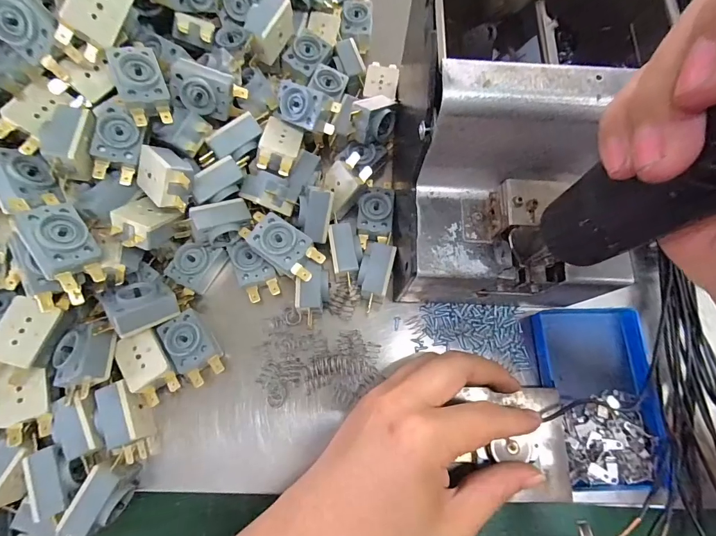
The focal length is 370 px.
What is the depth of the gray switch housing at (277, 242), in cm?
24.6
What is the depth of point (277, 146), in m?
0.26
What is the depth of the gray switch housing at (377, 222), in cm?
28.1
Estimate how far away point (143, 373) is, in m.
0.23
